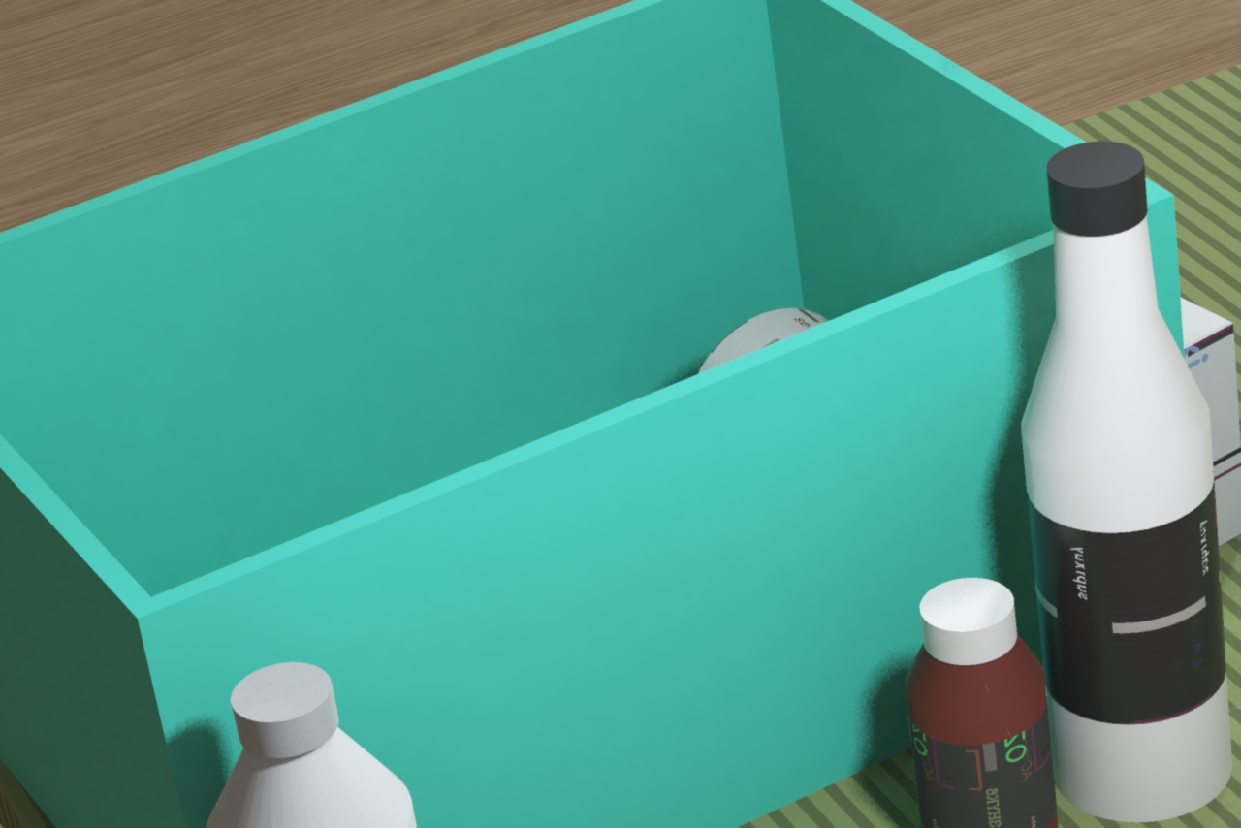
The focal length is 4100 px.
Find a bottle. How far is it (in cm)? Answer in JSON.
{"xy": [1123, 516], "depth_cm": 129.1}
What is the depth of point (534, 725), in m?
1.318
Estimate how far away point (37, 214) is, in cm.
368.9
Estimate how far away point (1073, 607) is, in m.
1.317
